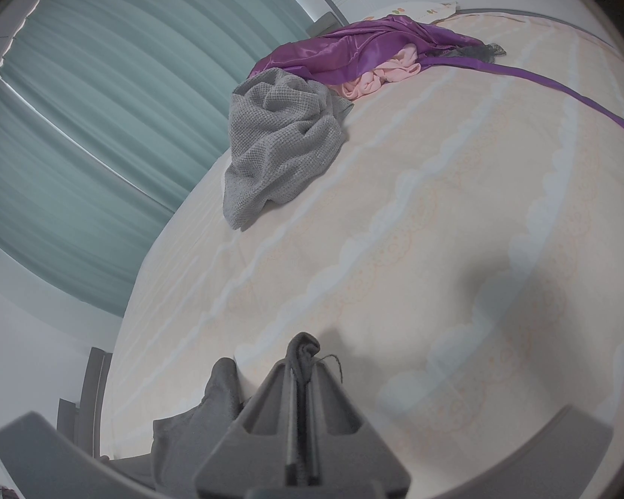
The spot at pixel <423, 112> is how far from the spot at pixel <305, 256> in metres?
Approx. 0.180m.
In this picture, how far from the camera is the spot at pixel <451, 210> in metres?
Approx. 0.096m.
Estimate the camera's range to the spot at pixel <271, 220>. Report lengths in metres.
Approx. 0.200m.
In this picture, how far from the camera is the spot at pixel <288, 205> in metres?
Approx. 0.195m.
Distance of the spot at pixel <178, 205> relative to the spot at pixel <451, 210> in metres?
Approx. 1.636m.
Between the spot at pixel <328, 335> and the spot at pixel <271, 220>, what's the distance in metres?
Approx. 0.136m.
Does the gap between the lens and the spot at pixel <305, 256> exceed 0.082m?
Yep.
